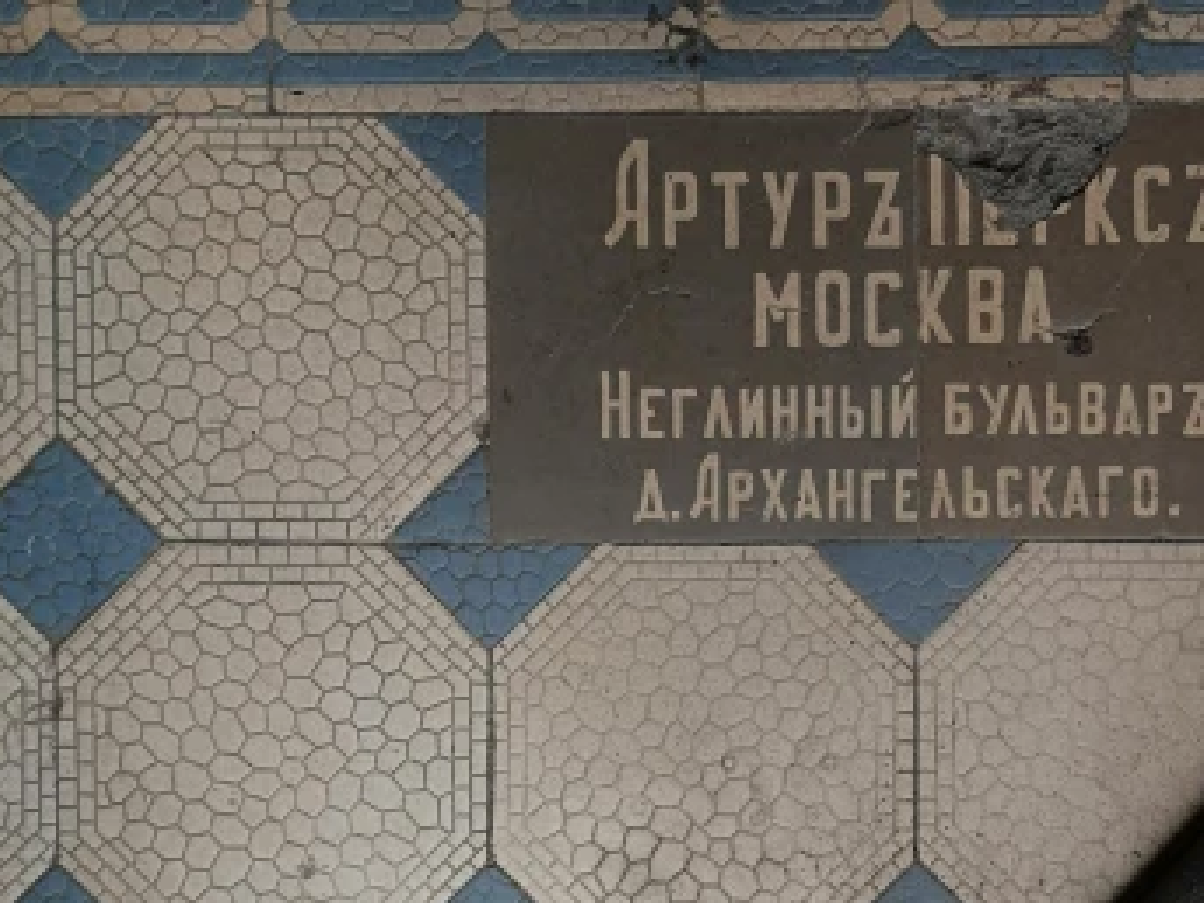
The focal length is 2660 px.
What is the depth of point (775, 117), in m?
0.965
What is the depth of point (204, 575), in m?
0.971
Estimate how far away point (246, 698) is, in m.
0.971
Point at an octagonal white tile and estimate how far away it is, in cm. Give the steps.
Pixel: (274, 327)
Opposite edges: (75, 211), (470, 446)
Size in pixels = √((470 − 75)² + (446 − 211)²) = 460 px
True size ≈ 16.7 cm
Distance from the camera = focal length × true size ÷ size in pixels = 2660 × 16.7 ÷ 460 = 96.6 cm
